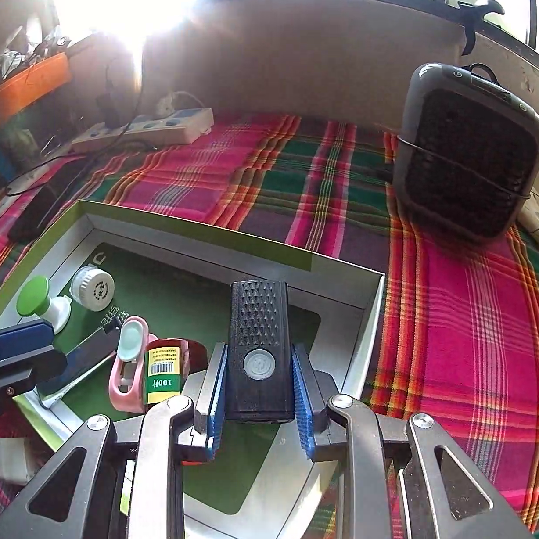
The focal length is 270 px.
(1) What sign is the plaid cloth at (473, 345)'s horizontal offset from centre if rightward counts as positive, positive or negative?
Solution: positive
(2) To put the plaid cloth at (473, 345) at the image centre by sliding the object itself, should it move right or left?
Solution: left
